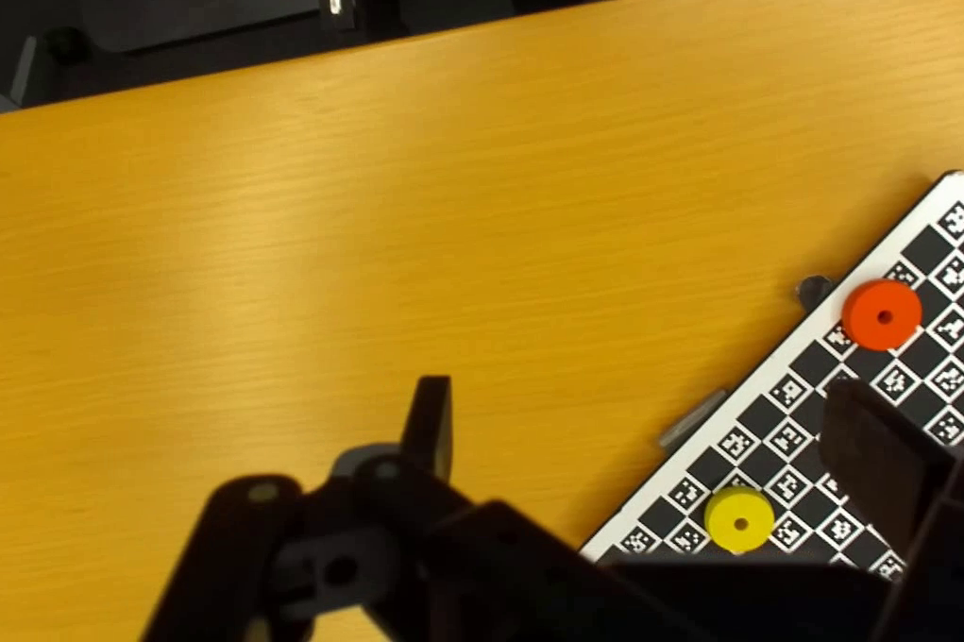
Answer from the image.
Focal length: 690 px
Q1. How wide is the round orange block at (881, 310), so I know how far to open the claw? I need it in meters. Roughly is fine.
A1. about 0.04 meters

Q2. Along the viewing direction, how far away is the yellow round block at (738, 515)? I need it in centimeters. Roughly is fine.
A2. about 38 centimeters

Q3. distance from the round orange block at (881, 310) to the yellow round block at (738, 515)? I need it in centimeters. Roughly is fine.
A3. about 13 centimeters

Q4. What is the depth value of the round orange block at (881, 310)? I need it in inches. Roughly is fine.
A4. about 14 inches

